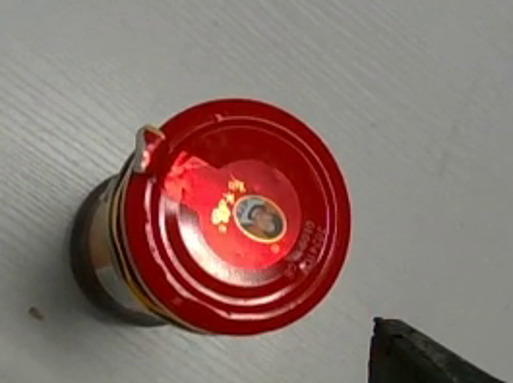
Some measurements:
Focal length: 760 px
- the red lid seen at x=233, y=213 grasp width: 65 mm.
- the red lid seen at x=233, y=213 distance to camera: 205 mm.
